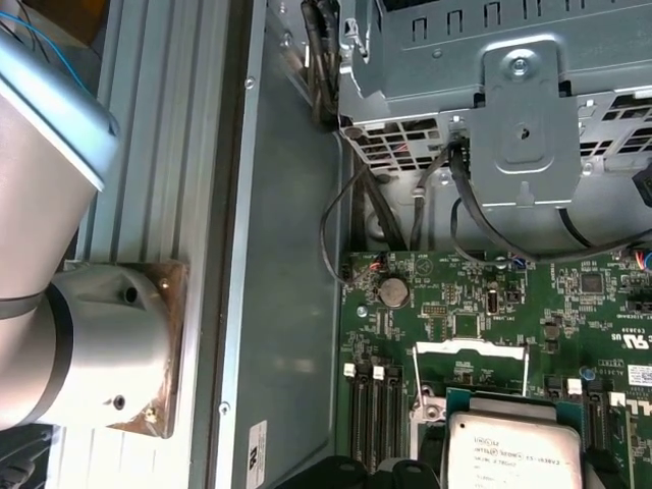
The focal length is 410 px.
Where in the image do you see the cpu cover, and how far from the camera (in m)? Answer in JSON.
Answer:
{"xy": [470, 348], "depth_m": 0.259}

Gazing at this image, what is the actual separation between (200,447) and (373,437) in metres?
0.148

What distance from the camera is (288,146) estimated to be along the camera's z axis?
21.2cm

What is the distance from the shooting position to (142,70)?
1.212 ft

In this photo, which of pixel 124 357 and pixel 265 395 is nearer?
pixel 265 395

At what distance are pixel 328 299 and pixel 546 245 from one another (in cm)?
14.8

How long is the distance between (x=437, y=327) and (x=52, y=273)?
0.795 ft

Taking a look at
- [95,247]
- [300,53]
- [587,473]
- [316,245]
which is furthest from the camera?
[95,247]

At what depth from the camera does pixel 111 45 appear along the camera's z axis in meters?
0.383

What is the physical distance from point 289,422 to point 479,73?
202 mm

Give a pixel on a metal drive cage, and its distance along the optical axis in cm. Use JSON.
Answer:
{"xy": [521, 112], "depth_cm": 19.2}

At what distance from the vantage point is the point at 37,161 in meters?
0.197

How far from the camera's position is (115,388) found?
302mm

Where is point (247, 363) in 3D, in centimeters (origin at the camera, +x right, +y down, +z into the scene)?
(-3.3, 4.7, 17.2)

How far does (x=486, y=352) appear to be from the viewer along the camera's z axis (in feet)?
0.841

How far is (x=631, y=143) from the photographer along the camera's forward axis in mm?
232

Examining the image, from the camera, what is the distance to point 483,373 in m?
0.256

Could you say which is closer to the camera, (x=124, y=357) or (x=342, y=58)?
(x=342, y=58)

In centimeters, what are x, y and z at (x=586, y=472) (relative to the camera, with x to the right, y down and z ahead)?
(7.7, 6.4, 11.7)
